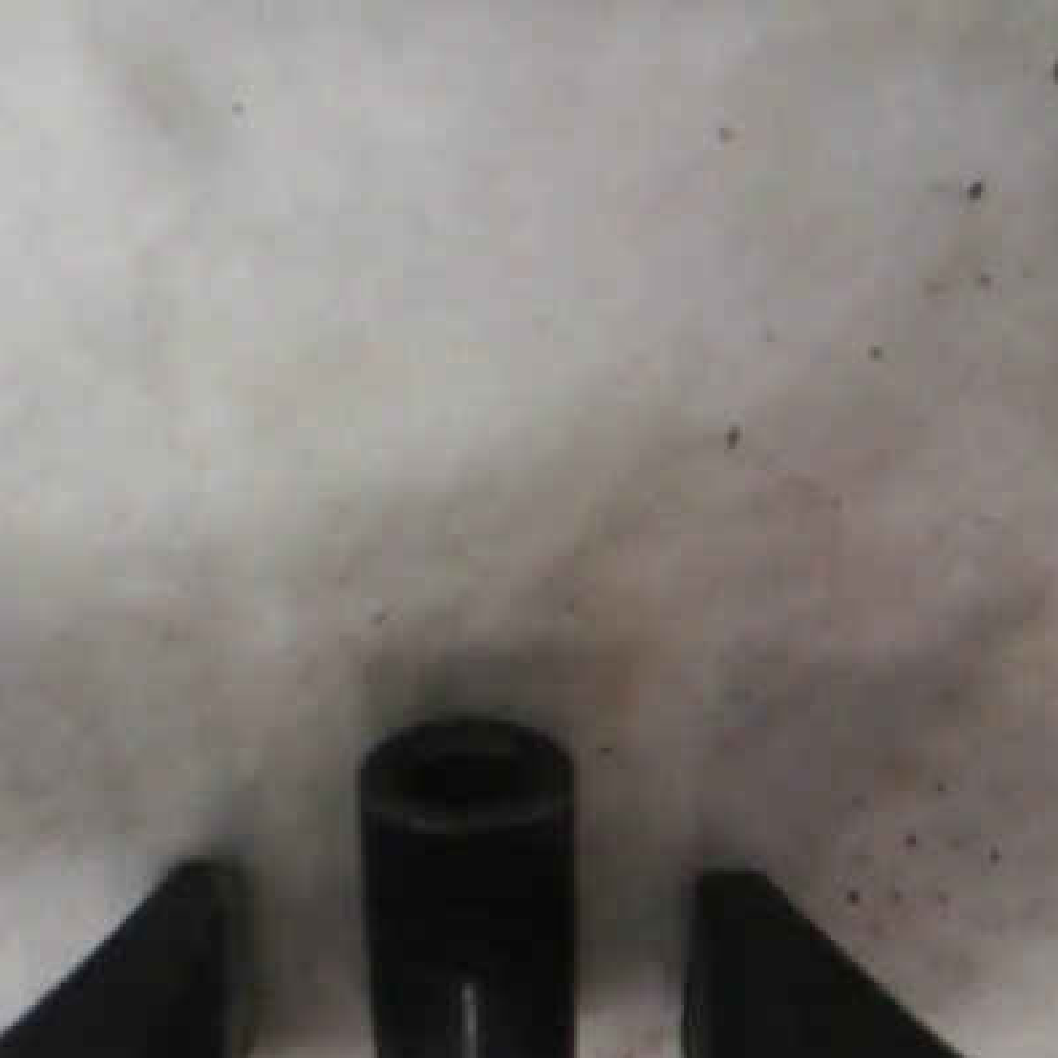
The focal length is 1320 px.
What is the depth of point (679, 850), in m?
0.121
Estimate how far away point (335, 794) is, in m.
0.117
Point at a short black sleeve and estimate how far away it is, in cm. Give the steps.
Position in the image: (471, 936)
Endpoints: (367, 947), (575, 947)
Apparent span = 575 - 367 = 208 px
Physical span ≈ 1.7 cm
Distance from the camera = focal length × physical span / apparent span = 1320 × 1.7 / 208 = 10.8 cm
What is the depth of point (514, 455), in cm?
10.6
